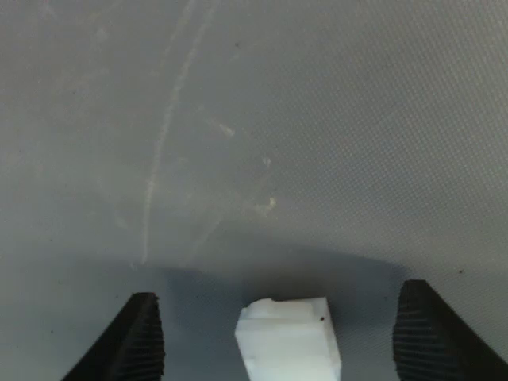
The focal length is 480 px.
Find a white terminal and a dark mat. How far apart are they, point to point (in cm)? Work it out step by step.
White terminal: at (288, 339), depth: about 12.4 cm
Dark mat: at (317, 120), depth: about 10.8 cm
Difference in the image plane: about 5.4 cm
Depth difference = 12.4 - 10.8 = 1.6 cm
Distance = sqrt(difference in the image plane^2 + depth difference^2) = sqrt(5.4^2 + 1.6^2) = 5.6 cm
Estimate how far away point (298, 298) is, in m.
0.13
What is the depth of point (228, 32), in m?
0.10
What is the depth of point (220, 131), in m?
0.11
